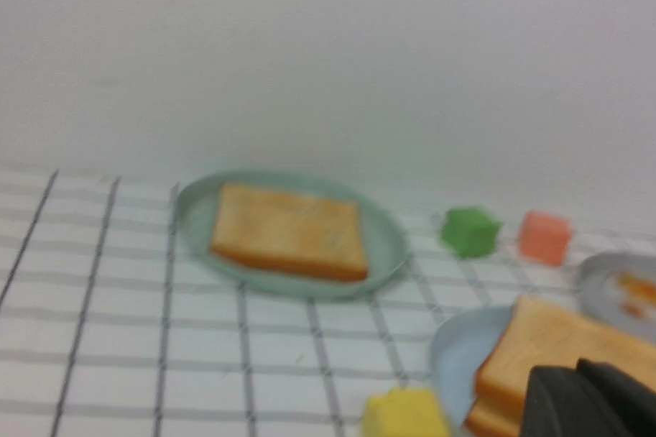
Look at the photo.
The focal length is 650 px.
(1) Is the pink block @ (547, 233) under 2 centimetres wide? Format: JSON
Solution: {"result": false}
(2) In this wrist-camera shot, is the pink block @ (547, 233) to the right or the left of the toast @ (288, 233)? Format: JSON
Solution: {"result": "right"}
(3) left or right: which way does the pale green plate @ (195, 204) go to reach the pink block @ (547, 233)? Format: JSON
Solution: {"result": "right"}
